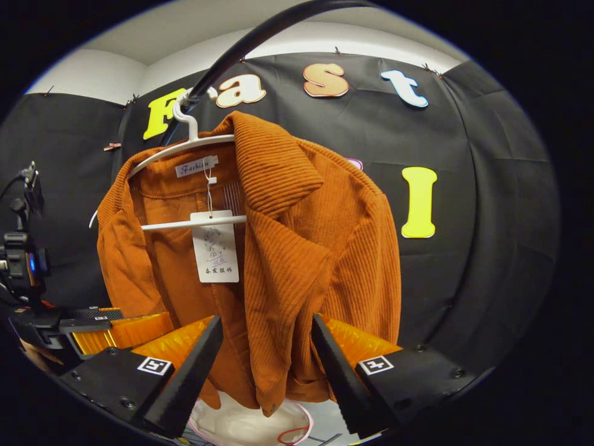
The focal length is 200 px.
Can you tell how far the spot at (x=231, y=257) is from the camera? Report lengths in centimetres. Return JSON. -> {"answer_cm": 20.1}
Let me check the distance from the spot at (x=231, y=257) to the spot at (x=285, y=345). Report lengths in centimetres. Return JSON. -> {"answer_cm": 12.0}
Is the spot at (x=100, y=244) nearer to the camera than the spot at (x=300, y=272), or the other way round? Return JSON. -> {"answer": "spot at (x=300, y=272)"}
Estimate depth: the spot at (x=224, y=226). Report lengths in centimetres. Return JSON. -> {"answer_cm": 19.7}
Compute the depth of the spot at (x=229, y=89) in camera coordinates. Report lengths in centimetres. Return JSON. -> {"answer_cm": 65.4}
Find the depth of the spot at (x=285, y=345). Report lengths in centimetres. Return JSON. -> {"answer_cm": 12.4}
Estimate the true distance between the spot at (x=300, y=272) and the spot at (x=229, y=89). Report lengths in centimetres. Return JSON. -> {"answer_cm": 94.3}
How far from the camera would you say the spot at (x=335, y=101) is? Report lengths in centimetres. Return JSON. -> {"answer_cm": 62.9}
